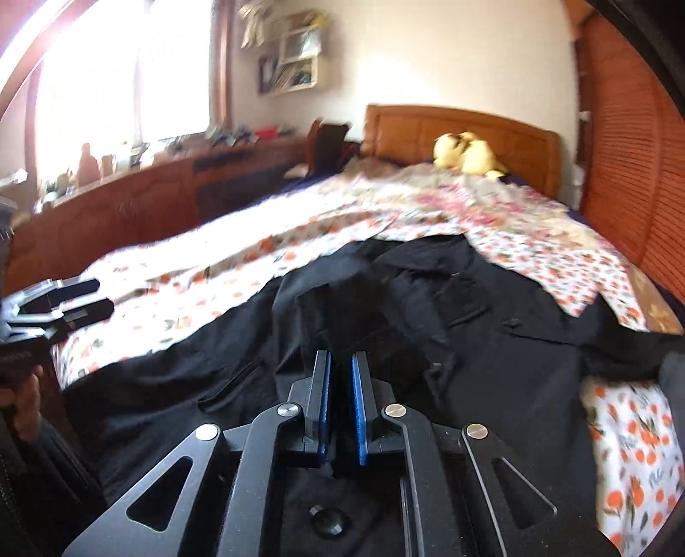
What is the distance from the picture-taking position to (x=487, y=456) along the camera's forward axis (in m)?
0.053

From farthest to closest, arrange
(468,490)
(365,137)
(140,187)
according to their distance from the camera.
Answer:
(365,137) > (140,187) > (468,490)

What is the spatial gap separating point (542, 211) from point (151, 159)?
1.708m

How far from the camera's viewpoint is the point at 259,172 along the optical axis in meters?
1.494

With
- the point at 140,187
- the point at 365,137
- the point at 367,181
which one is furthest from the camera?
the point at 365,137

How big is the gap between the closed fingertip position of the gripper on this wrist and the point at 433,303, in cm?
18.5

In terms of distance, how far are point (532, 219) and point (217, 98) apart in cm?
178.3

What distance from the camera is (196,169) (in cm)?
111.0

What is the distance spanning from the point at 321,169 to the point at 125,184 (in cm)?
100.6

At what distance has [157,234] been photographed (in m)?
0.992

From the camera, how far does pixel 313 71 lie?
1.377m

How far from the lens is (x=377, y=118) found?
153.1cm

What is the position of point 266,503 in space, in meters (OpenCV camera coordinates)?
(-0.014, 0.043, 0.043)

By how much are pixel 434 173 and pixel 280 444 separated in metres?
1.538

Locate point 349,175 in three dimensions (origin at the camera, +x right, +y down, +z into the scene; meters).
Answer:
(0.067, -0.625, 1.315)

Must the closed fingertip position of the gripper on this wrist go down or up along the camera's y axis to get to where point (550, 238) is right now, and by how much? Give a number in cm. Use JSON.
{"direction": "up", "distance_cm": 19.9}

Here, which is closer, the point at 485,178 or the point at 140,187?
the point at 140,187

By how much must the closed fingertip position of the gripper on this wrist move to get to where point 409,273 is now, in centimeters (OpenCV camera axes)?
(8.8, -6.5, 19.7)

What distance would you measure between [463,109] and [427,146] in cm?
37.4

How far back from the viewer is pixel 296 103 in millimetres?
1694

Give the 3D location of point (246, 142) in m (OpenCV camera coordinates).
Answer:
(-0.541, -0.927, 1.385)

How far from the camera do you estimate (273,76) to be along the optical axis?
142.3 cm

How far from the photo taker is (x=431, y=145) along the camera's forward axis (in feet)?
4.773

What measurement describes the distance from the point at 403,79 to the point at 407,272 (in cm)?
177.4

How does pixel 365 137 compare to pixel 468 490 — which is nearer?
pixel 468 490

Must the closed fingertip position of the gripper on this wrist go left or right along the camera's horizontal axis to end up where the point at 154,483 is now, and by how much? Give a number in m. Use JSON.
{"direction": "left", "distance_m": 0.046}
